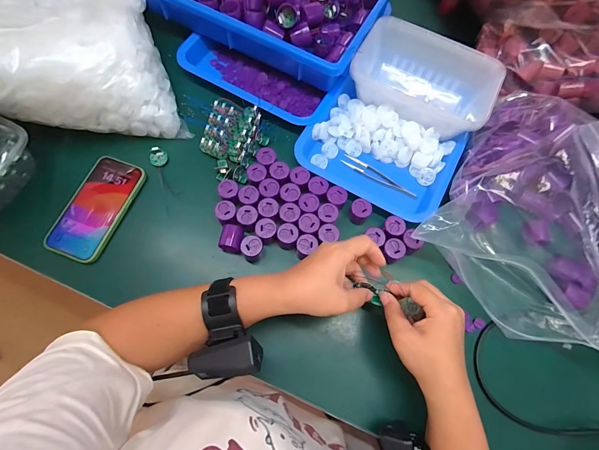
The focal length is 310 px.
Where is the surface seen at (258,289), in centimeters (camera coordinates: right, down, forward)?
(-4.3, 6.7, 32.5)

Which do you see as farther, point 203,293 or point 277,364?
point 277,364

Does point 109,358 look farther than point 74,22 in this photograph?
No

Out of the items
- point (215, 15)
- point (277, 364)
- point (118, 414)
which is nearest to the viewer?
point (118, 414)

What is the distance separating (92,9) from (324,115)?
34.3 cm

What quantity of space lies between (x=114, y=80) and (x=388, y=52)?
0.427 meters

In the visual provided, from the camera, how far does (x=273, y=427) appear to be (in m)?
0.284

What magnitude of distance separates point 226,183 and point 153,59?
22.3 centimetres

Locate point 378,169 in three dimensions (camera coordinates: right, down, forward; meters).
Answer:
(0.123, -0.087, 0.490)

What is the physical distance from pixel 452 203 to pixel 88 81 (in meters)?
0.502

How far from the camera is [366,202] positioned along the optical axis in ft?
1.440

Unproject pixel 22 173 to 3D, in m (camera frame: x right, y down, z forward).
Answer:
(-0.387, -0.071, 0.439)

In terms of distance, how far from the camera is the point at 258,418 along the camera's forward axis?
28.4cm

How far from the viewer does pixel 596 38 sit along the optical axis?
0.450 metres

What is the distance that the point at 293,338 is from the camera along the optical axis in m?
0.389

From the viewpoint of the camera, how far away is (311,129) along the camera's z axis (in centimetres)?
48.1

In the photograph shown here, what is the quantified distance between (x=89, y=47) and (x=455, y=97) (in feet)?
1.794

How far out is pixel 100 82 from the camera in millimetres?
404

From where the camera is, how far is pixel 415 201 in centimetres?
46.8

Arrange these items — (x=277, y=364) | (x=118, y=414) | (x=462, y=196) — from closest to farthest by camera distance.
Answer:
1. (x=118, y=414)
2. (x=277, y=364)
3. (x=462, y=196)

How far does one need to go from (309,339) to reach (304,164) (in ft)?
0.792

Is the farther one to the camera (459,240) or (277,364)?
(459,240)

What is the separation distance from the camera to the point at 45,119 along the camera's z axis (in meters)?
0.435
